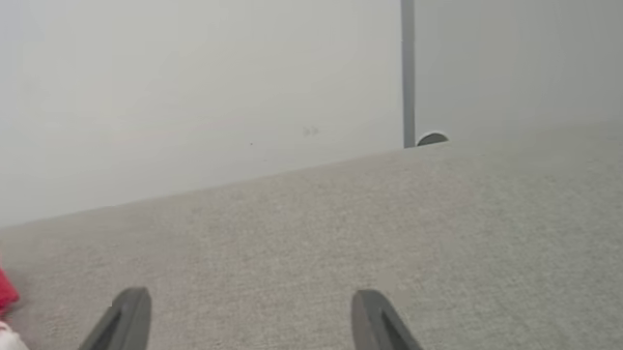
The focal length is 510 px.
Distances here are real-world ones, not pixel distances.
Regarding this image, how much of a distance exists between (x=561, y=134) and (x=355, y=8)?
244 mm

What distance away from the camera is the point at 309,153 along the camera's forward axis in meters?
0.602

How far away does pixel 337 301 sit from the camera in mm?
245

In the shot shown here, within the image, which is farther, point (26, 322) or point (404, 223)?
point (404, 223)

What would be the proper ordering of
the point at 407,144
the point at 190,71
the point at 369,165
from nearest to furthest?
the point at 369,165 → the point at 190,71 → the point at 407,144

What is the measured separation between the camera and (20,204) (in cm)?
55.5

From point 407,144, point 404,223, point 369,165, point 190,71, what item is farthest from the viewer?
point 407,144

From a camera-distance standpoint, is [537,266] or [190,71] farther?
[190,71]

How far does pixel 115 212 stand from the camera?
362 millimetres

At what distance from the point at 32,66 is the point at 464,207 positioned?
437 mm

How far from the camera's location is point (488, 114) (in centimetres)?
66.1

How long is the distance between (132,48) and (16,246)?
0.256m

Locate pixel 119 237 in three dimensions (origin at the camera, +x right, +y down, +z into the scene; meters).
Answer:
(-0.127, 0.041, 0.326)

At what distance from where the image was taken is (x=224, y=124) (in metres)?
0.568

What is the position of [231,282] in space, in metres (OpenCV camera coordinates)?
(-0.042, 0.057, 0.265)

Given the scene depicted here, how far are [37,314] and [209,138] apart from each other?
33.7cm

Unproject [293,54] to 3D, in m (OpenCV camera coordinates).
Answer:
(-0.020, -0.126, 0.551)

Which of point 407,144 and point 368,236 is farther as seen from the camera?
point 407,144

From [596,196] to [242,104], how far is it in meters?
0.354

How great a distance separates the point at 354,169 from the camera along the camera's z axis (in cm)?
38.1

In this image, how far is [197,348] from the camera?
224 mm

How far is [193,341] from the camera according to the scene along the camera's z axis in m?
0.228

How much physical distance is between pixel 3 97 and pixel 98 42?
11.9 centimetres
